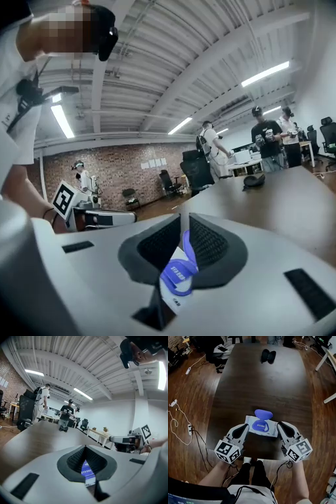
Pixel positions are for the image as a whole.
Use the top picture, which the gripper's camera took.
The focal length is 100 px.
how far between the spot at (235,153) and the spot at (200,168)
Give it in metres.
~0.92 m
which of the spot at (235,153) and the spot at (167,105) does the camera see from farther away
the spot at (167,105)
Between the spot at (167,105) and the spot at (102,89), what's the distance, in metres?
~1.59 m
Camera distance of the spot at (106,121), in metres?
~2.75 m
